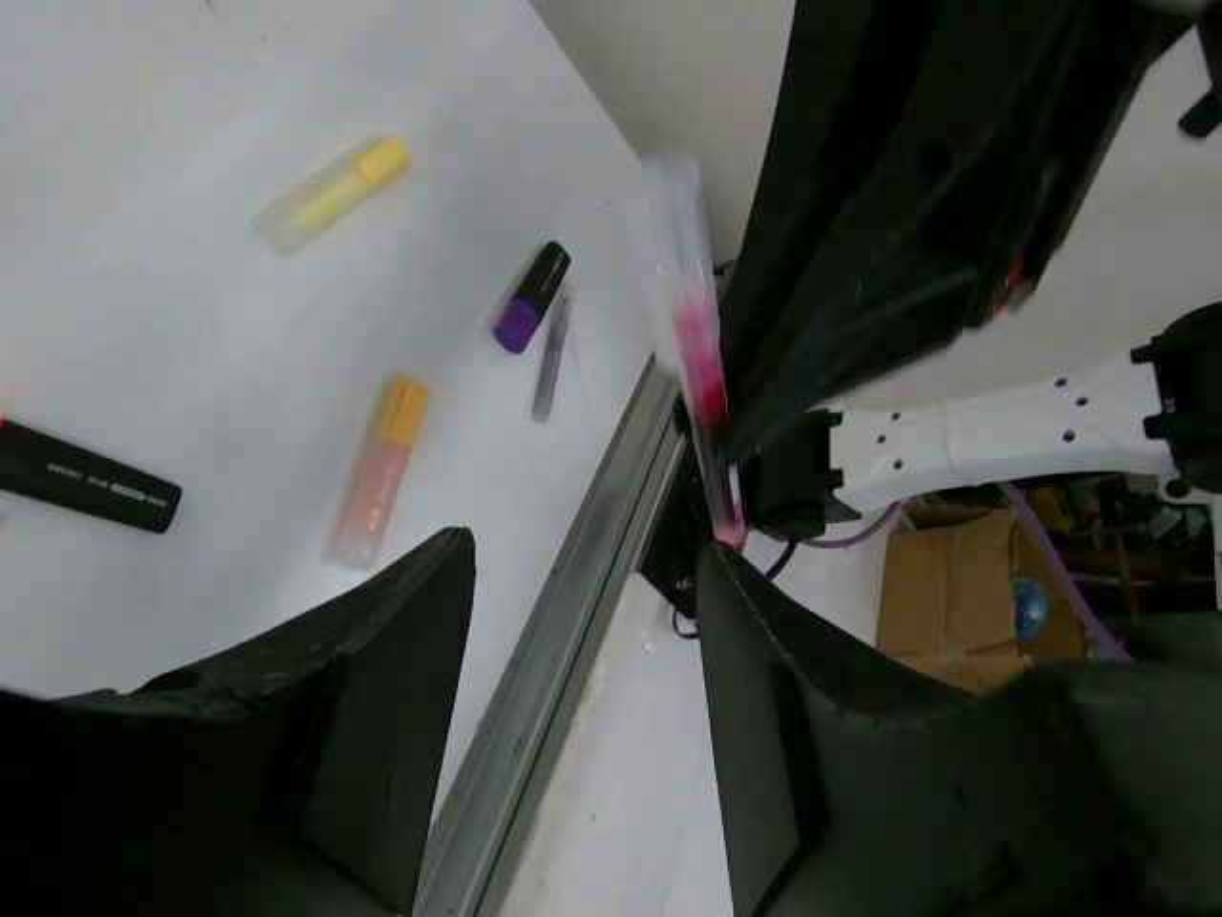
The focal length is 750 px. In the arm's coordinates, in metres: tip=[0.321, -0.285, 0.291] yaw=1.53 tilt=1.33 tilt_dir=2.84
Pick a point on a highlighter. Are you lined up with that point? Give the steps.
Highlighter: pixel (401, 411)
Where the gripper would land, going straight down: (152, 641)
Error right in the image ≈ 0.101 m
Error up in the image ≈ 0.139 m
Image right, in the arm's axes = (cos(yaw), sin(yaw)) = (cos(1.53), sin(1.53)) = (0.041, 0.999)
Image up, in the arm's axes = (-sin(yaw), cos(yaw)) = (-0.999, 0.041)
Move = error right × image right + error up × image up = 0.101 × (0.041, 0.999) + 0.139 × (-0.999, 0.041) = (-0.135, 0.107) m
New position = tip + move = (0.321, -0.285) + (-0.135, 0.107) = (0.186, -0.178) m
Distance to move = √((-0.135)² + 0.107²) = 0.172 m
Lined up (within 0.02 m)? 0.172 ≥ 0.02, so no
